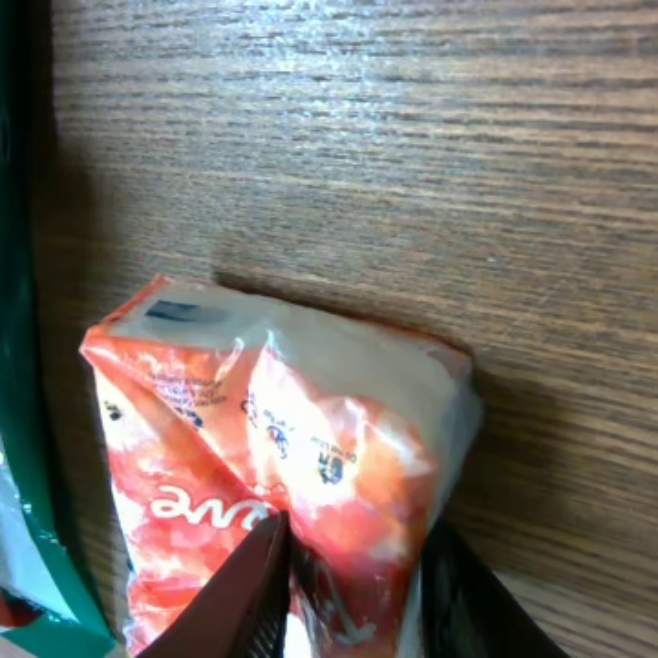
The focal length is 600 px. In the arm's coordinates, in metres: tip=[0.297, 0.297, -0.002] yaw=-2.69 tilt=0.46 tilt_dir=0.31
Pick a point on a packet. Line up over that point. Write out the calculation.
Packet: pixel (282, 408)
Going straight down, the gripper lands at: (354, 545)
Error right in the image ≈ -0.008 m
Error up in the image ≈ 0.026 m
Image right, in the arm's axes = (cos(yaw), sin(yaw)) = (cos(-2.69), sin(-2.69)) = (-0.900, -0.436)
Image up, in the arm's axes = (-sin(yaw), cos(yaw)) = (0.436, -0.900)
Move = error right × image right + error up × image up = -0.008 × (-0.900, -0.436) + 0.026 × (0.436, -0.900) = (0.019, -0.020) m
Goal = tip + move = (0.297, 0.297) + (0.019, -0.020) = (0.316, 0.277) m
Length of the move = √(0.019² + (-0.020)²) = 0.028 m
Lined up already (within 0.02 m)? 0.028 ≥ 0.02, so no
